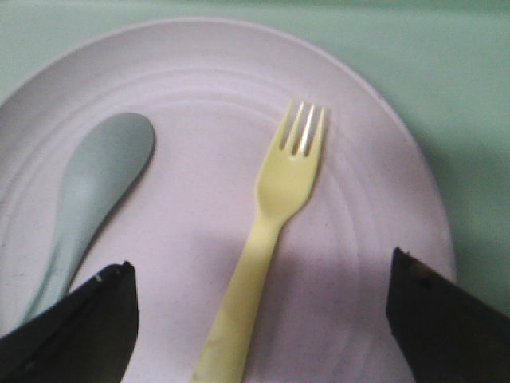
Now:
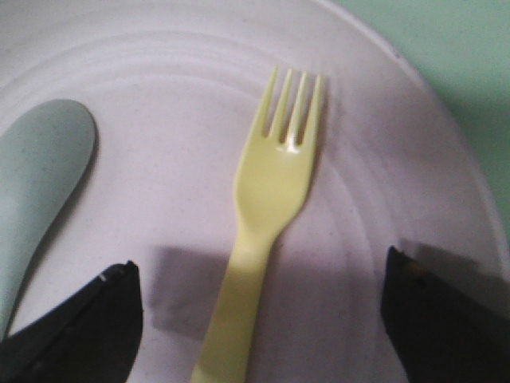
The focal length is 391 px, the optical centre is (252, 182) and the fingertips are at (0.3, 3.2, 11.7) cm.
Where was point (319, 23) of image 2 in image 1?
[325, 72]
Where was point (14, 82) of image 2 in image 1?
[97, 98]
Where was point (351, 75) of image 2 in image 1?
[347, 109]
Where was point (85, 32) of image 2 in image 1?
[154, 66]
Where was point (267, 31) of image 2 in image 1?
[288, 74]
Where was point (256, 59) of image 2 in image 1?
[279, 93]
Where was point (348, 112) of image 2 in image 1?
[344, 135]
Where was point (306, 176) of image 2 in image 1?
[310, 180]
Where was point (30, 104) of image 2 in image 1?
[108, 115]
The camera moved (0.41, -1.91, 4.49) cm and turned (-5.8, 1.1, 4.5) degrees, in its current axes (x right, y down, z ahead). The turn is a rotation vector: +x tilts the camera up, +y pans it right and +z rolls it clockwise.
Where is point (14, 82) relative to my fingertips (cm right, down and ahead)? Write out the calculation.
Match in image 1: (97, 98)
Lens distortion: small
Corrected for the turn = (97, 98) rotated by (5.8, -1.1, -4.5) degrees = (76, 68)
Parallax in x = 76 − 14 = 62 px
Pixels from centre = 76 − 252 = -176 px
Depth = (focal length × move right − pixels from centre × move ahead) / parallax = (391 × 0.41 − (-176) × 4.49) / 62 = (160.31 − (-790.24)) / 62 = 950.55 / 62 = 15.3 cm
Right of the camera ≈ -9.2 cm
Down from the camera ≈ -3.8 cm
From the fingertips = (right, down, depth) − fingertips = (-9.2, -3.8, 15.3) − (0.3, 3.2, 11.7) = (-9.5, -7.0, 3.6) cm
Is that point where the fingertips would close? no
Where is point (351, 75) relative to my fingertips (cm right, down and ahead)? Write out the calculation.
Match in image 1: (347, 109)
Lens distortion: small
Corrected for the turn = (347, 109) rotated by (5.8, -1.1, -4.5) degrees = (334, 60)
Parallax in x = 334 − 351 = -17 px
Pixels from centre = 334 − 252 = 82 px
Depth = (focal length × move right − pixels from centre × move ahead) / parallax = (391 × 0.41 − 82 × 4.49) / (-17) = (160.31 − 368.18) / (-17) = -207.87 / (-17) = 12.2 cm
Right of the camera = (x − centre x) × depth / focal length = (351 − 252) × 12.2 / 391 = 3.1 cm
Down from the camera = (y − centre y) × depth / focal length = (75 − 182) × 12.2 / 391 = -3.3 cm
From the fingertips = (right, down, depth) − fingertips = (3.1, -3.3, 12.2) − (0.3, 3.2, 11.7) = (2.8, -6.5, 0.5) cm
Is that point where the fingertips would close? no
